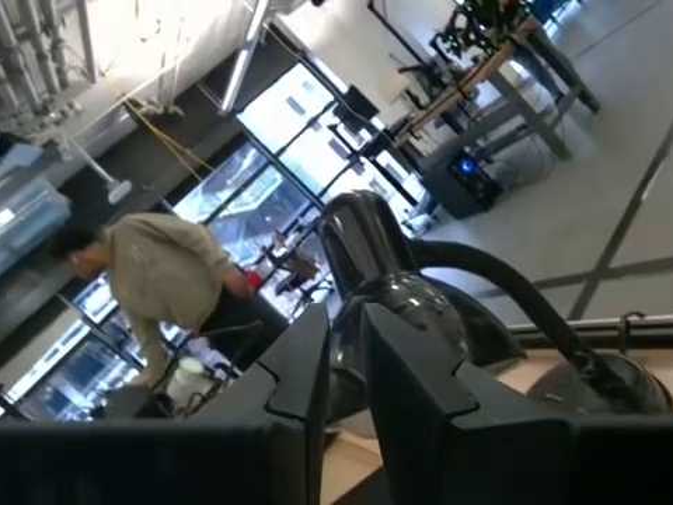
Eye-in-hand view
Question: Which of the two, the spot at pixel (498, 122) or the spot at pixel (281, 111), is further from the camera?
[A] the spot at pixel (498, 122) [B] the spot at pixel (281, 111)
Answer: B

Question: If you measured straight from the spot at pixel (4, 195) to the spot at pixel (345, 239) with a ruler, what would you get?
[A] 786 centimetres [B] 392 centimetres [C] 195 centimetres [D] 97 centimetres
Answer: B

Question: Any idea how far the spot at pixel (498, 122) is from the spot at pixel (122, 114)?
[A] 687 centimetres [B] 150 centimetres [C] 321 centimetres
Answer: C

